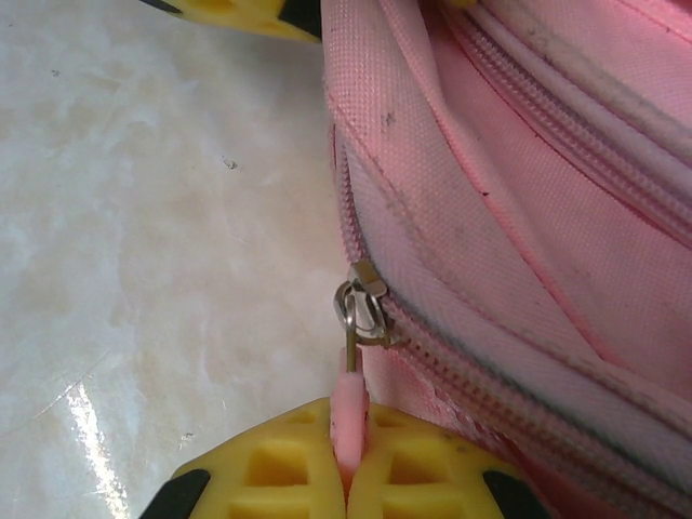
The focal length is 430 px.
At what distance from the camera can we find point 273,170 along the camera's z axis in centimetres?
15.7

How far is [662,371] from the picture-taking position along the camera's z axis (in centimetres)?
12.3

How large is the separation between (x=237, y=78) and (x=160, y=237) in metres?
0.076

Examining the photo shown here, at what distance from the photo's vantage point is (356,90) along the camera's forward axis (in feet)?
0.357

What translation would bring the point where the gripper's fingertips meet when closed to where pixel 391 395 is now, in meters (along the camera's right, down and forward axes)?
(0.012, 0.002, 0.027)

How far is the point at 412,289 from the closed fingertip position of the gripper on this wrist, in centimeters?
3.5

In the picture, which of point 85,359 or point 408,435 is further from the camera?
point 85,359

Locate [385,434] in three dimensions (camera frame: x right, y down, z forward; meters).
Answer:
(0.007, 0.031, 0.077)

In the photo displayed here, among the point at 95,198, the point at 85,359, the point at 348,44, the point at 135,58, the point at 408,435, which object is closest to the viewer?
the point at 408,435

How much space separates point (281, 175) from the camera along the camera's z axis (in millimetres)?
156

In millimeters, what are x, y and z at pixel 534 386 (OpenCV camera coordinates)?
(44, 28, 98)

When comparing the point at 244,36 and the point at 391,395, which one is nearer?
the point at 391,395

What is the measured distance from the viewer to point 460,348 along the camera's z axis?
0.101 metres

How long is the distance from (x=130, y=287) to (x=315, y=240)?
0.062 metres

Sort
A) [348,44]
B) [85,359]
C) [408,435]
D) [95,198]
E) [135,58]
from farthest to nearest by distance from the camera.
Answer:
[135,58], [95,198], [85,359], [348,44], [408,435]

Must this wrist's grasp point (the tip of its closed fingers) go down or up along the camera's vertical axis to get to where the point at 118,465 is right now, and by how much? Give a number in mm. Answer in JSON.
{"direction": "down", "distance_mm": 21}

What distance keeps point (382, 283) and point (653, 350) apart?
89 millimetres

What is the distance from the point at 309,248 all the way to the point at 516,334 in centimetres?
7.2

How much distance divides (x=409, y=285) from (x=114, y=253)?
0.102 meters

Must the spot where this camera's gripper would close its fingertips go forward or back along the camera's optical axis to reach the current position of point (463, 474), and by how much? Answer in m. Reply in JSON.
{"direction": "back", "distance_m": 0.030}

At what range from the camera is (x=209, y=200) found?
0.152 m

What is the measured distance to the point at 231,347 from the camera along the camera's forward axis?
0.131m

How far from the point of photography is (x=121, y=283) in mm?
139

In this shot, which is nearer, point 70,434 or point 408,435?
point 408,435

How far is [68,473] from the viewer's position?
0.382 feet

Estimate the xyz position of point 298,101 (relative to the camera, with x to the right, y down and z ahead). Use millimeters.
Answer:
(-19, -65, 170)
